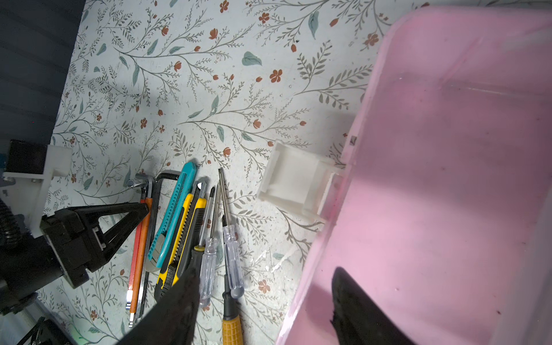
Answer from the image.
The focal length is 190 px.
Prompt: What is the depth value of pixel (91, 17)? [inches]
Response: about 16.5 in

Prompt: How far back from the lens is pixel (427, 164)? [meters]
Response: about 0.174 m

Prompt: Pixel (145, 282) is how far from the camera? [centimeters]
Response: about 28.7 cm

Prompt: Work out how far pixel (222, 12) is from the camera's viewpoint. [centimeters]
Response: about 28.4 cm

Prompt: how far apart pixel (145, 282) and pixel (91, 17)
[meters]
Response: about 0.523 m

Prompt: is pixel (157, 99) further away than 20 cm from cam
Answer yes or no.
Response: yes

